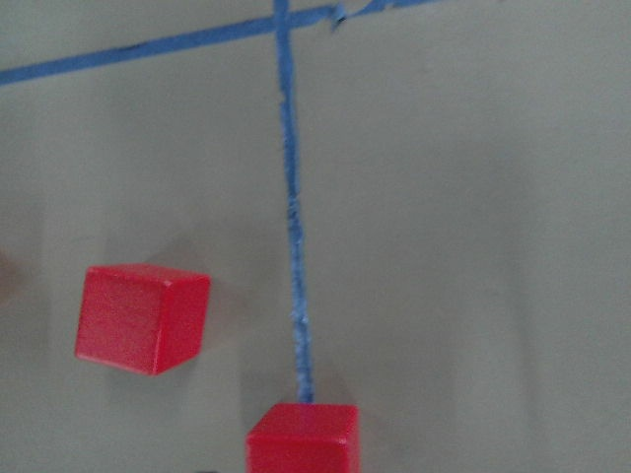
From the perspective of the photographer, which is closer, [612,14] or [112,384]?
[612,14]

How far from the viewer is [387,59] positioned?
0.850 ft

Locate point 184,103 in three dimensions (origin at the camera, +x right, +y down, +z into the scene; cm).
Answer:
(-8.2, -8.2, 28.5)

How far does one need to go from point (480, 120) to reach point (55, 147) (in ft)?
0.884

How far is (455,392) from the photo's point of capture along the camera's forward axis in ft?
0.819

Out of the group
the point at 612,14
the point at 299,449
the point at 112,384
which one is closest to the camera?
the point at 299,449

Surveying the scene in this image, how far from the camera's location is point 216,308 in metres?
0.278

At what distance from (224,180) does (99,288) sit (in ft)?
0.305

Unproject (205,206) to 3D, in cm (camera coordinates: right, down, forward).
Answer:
(-6.9, -1.8, 28.1)

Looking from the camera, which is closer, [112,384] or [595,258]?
[595,258]

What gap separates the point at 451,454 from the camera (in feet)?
0.819

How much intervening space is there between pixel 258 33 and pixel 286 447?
0.231 m

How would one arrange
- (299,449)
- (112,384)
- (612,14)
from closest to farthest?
(299,449) < (612,14) < (112,384)

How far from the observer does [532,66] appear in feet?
0.799

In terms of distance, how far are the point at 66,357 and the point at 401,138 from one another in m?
0.256

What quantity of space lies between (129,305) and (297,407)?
10.7 cm

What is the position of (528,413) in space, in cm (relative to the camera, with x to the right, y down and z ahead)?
(11.3, 9.5, 24.2)

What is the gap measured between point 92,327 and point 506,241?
8.81 inches

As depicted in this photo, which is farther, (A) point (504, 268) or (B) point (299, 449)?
(A) point (504, 268)

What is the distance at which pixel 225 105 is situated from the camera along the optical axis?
0.915 ft

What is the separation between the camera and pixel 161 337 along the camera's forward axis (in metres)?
0.231

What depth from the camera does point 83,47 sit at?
0.986 ft

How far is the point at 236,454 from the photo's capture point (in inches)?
10.78
